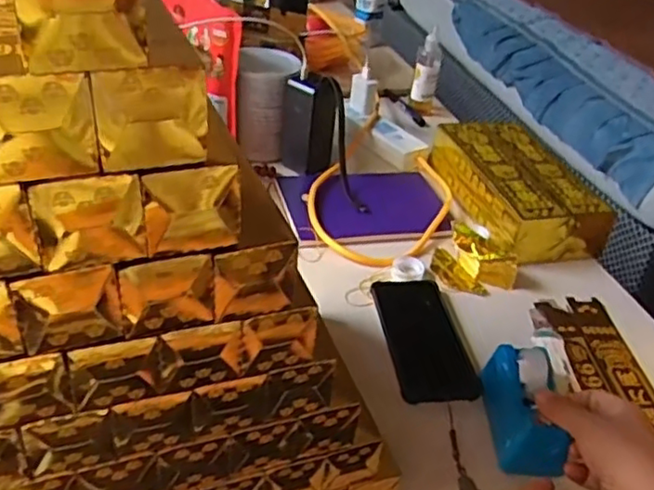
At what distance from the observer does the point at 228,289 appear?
0.33 meters

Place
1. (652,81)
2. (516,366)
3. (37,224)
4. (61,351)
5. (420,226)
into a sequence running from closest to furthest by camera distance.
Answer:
(37,224) < (61,351) < (516,366) < (420,226) < (652,81)

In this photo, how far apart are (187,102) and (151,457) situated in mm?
216

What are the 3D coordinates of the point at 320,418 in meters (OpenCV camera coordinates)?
(-0.004, 0.111, 0.420)

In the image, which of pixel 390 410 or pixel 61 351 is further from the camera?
pixel 390 410

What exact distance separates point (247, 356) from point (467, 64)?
1.84 m

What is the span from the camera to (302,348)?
375 mm

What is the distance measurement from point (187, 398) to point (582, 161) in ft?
4.59

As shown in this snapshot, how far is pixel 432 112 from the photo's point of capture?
1.15m

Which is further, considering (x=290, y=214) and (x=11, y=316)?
(x=290, y=214)

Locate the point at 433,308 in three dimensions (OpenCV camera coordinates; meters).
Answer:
(0.112, 0.067, 0.687)

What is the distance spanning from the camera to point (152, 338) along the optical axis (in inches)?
12.88

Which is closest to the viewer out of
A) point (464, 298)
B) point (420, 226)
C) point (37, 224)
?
point (37, 224)

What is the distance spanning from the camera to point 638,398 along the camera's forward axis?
63.5 centimetres

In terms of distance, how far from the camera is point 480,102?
6.478ft

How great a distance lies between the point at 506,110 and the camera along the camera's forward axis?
1858 mm

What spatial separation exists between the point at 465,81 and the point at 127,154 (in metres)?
1.89

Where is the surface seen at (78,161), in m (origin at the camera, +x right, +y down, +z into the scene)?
(-0.098, -0.033, 0.264)

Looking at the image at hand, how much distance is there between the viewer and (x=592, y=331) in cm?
71.2

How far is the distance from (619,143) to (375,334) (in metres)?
1.02

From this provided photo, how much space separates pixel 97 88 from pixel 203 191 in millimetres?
63

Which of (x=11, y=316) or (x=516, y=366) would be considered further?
(x=516, y=366)

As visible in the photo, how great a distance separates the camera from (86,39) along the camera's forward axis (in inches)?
9.41
